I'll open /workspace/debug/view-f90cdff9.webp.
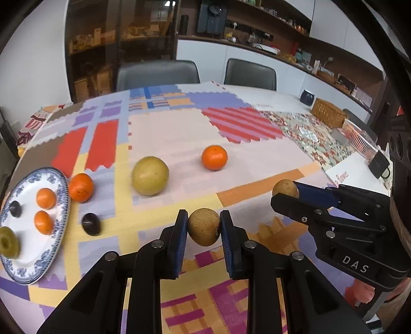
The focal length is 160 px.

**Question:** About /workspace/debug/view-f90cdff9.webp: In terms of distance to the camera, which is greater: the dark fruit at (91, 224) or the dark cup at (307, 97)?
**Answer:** the dark cup

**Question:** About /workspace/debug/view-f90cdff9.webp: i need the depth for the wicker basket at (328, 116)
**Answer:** 538mm

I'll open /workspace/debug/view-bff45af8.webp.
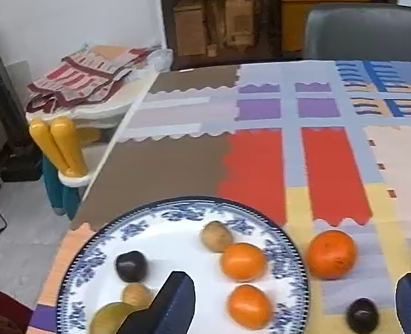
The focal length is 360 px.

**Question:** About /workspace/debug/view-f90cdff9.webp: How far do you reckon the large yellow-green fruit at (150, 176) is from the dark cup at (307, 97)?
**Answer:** 980mm

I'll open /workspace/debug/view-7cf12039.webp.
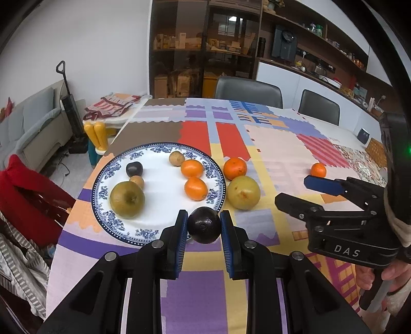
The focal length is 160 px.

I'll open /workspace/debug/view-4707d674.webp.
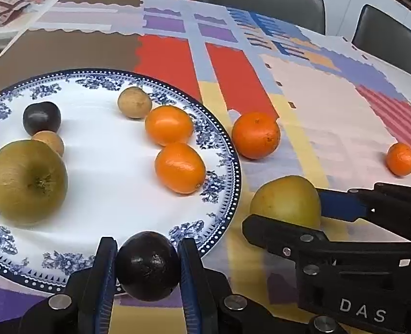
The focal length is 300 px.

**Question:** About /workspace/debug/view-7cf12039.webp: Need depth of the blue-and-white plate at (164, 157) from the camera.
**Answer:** 296mm

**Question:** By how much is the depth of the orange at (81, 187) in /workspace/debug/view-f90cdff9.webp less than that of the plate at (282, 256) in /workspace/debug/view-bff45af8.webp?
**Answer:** 125mm

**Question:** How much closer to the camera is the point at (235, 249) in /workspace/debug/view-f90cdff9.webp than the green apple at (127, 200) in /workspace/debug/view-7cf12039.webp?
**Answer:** 97mm

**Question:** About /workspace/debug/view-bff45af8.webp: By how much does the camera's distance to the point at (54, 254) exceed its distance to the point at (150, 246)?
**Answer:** 1029mm

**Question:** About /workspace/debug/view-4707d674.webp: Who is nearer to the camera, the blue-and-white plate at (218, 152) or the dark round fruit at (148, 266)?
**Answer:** the dark round fruit

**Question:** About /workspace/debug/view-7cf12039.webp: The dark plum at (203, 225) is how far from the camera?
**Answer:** 103mm

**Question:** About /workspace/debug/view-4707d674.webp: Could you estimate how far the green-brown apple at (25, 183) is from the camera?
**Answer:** 129mm

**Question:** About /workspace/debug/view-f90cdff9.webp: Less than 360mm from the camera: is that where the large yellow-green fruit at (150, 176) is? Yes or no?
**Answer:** yes

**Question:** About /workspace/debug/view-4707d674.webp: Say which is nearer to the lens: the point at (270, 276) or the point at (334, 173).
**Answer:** the point at (270, 276)

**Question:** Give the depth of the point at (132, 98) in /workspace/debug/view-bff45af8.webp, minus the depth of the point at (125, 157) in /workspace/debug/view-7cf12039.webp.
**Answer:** 926mm

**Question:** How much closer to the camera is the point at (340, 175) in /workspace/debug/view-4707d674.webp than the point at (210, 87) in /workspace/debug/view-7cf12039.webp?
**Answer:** 851mm

